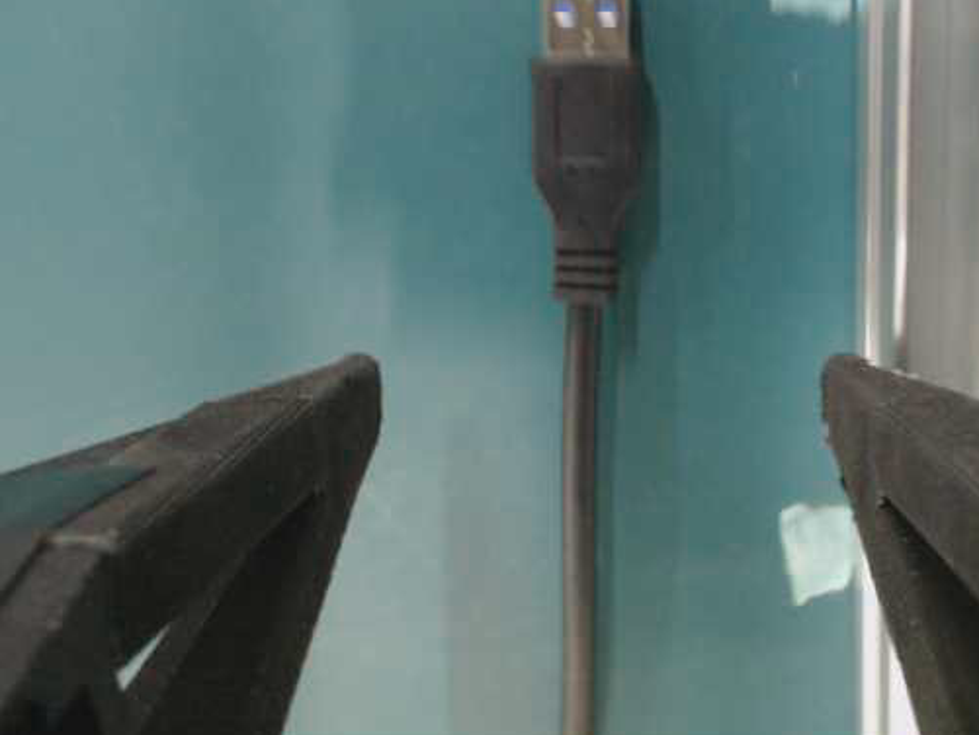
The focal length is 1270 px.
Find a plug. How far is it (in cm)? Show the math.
Position in the image: (589, 75)
Edges: (534, 131), (639, 131)
Span in the image = 639 - 534 = 105 px
Physical span ≈ 1.5 cm
Depth = focal length × physical span / span in the image = 1270 × 1.5 / 105 = 18.1 cm
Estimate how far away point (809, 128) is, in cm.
18.4
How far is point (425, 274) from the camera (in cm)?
19.0
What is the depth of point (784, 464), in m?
0.20
